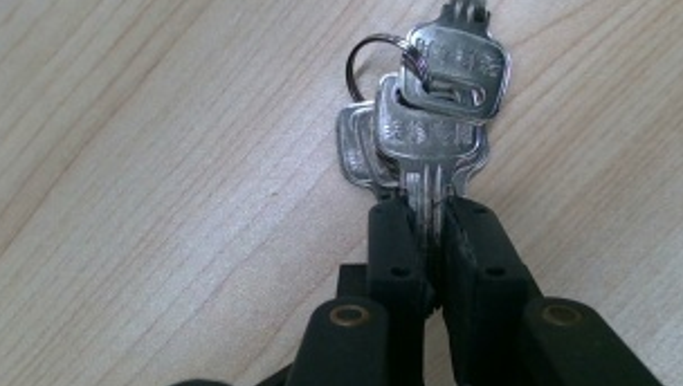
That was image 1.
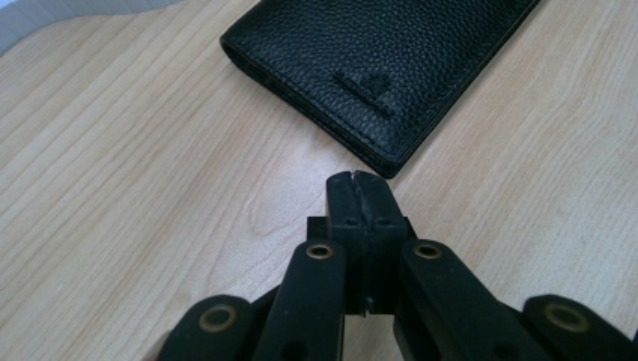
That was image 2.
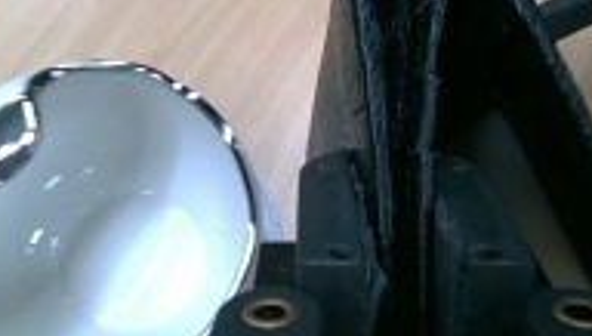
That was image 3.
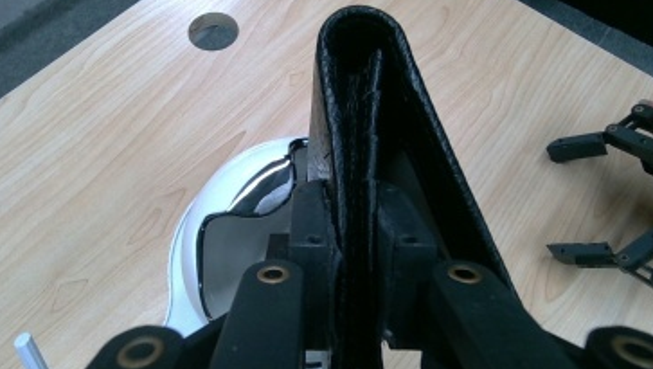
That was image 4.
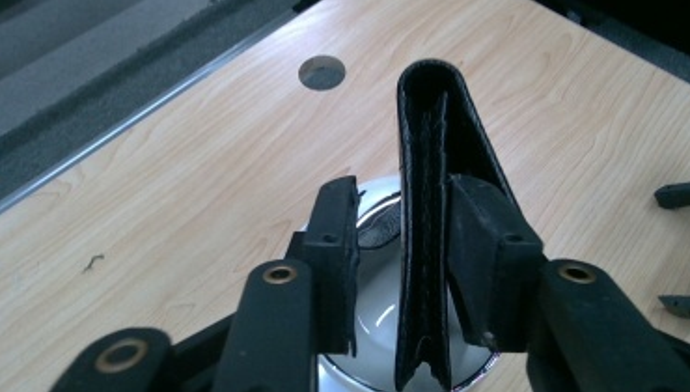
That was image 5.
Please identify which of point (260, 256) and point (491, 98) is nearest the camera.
point (260, 256)

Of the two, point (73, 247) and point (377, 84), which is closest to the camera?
point (73, 247)

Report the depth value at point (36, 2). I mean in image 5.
140.6 centimetres

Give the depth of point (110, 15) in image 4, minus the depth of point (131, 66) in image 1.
100.9 centimetres

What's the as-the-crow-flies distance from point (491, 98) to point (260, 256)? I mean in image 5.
26.9 centimetres

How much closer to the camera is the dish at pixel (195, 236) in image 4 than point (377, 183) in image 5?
4.0 centimetres

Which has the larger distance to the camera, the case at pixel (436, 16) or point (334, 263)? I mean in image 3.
the case at pixel (436, 16)

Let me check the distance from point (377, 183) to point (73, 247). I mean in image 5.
27.5 centimetres

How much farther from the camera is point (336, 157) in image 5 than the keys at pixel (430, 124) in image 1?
28.1 centimetres

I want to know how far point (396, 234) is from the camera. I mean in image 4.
7.9 centimetres

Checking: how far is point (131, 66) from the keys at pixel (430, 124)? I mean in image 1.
7.8 centimetres

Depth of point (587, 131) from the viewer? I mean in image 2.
13.1 centimetres

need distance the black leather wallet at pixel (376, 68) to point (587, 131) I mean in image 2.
8.9 centimetres

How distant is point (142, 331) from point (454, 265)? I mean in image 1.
8.3 centimetres

